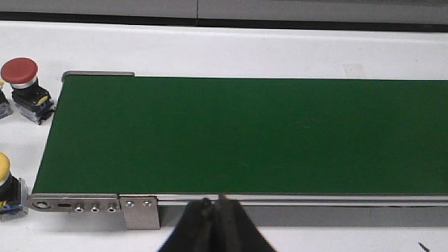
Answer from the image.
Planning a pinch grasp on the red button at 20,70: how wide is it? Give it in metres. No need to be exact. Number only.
0.04

